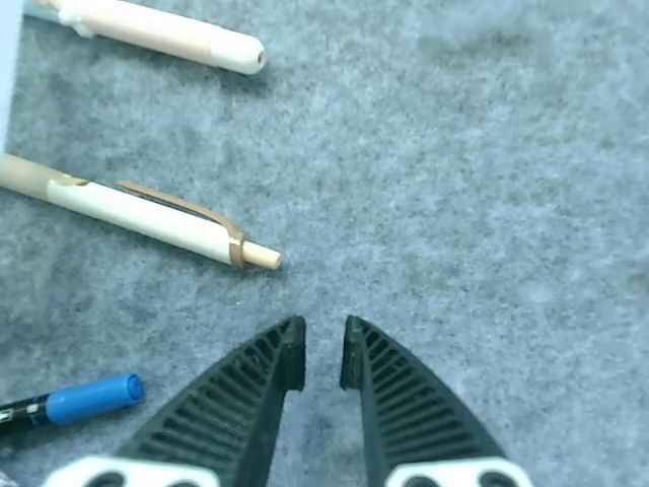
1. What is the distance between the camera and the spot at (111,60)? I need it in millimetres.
I'd say 158 mm.
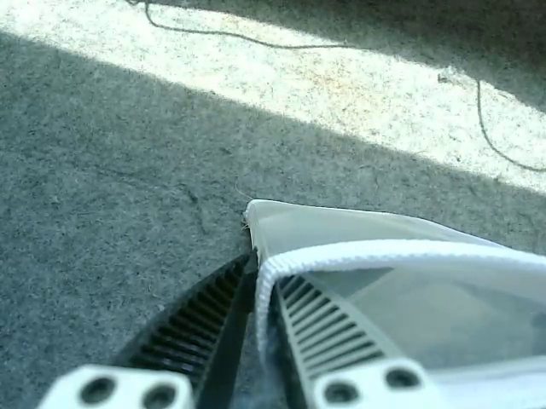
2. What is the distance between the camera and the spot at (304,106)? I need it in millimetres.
I'd say 333 mm.
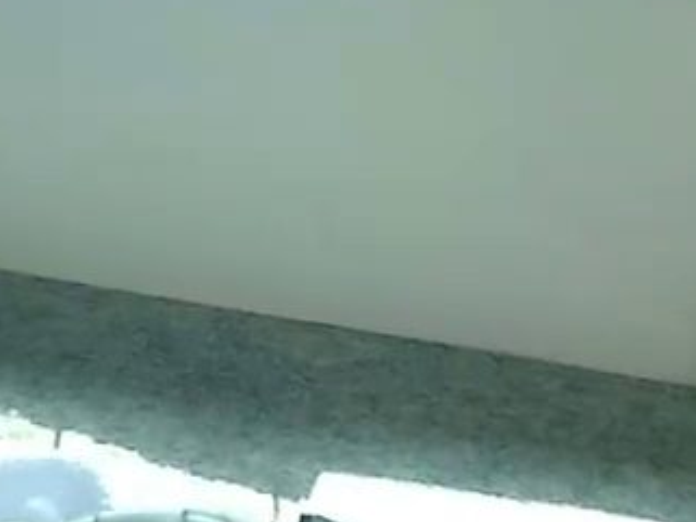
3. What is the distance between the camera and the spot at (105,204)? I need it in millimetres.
I'd say 490 mm.
